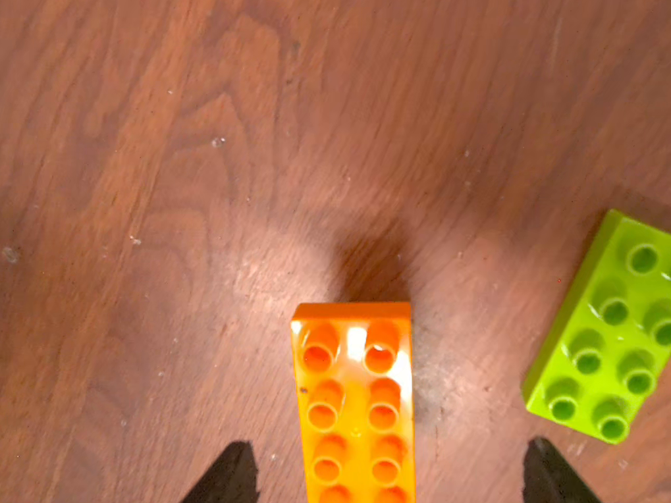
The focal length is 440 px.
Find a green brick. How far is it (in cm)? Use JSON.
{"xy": [623, 328], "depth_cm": 13.0}
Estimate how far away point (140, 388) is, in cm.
15.5
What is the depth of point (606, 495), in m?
0.155
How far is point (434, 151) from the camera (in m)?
0.130
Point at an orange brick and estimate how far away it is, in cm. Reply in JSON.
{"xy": [355, 417], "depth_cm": 12.0}
